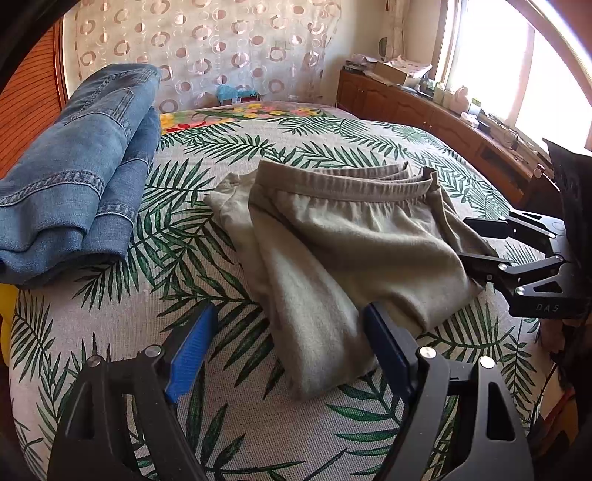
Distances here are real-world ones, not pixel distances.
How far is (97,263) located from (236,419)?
0.143 metres

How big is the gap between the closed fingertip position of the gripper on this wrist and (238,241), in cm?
5.0

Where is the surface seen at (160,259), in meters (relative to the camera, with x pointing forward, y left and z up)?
(0.137, 0.088, -0.007)

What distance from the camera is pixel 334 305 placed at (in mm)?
104

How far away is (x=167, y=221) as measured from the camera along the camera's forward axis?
0.521 ft

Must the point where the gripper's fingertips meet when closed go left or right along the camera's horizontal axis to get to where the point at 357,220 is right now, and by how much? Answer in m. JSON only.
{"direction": "right", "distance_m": 0.038}

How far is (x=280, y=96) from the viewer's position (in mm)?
1715

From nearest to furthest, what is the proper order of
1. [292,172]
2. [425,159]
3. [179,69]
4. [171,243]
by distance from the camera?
[292,172] < [171,243] < [425,159] < [179,69]

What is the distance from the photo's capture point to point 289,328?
0.314 ft

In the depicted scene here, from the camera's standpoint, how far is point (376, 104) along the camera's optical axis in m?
1.471

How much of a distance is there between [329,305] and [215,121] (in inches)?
42.77

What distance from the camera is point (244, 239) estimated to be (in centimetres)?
13.2

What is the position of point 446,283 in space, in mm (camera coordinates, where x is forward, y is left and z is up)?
(120, -99, -22)

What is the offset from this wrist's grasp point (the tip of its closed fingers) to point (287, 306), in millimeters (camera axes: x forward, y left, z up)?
(-31, 1, 10)

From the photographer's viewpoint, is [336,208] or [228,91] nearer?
[336,208]

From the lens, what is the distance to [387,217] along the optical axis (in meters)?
0.133

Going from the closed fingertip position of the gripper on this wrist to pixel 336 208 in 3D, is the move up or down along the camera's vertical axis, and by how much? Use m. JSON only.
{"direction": "up", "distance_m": 0.058}

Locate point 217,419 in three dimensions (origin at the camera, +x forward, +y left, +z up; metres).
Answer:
(0.083, 0.035, -0.081)

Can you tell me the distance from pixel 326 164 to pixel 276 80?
1940 mm

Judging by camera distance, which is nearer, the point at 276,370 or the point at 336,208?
the point at 276,370

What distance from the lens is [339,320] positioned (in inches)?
3.96

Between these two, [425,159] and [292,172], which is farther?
[425,159]

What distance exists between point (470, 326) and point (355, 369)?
0.340ft

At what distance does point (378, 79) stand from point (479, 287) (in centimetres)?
193.1

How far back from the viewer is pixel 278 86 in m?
1.642

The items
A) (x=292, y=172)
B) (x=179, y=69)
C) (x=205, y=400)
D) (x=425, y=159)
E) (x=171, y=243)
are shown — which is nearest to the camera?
(x=205, y=400)

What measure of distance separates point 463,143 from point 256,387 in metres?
1.487
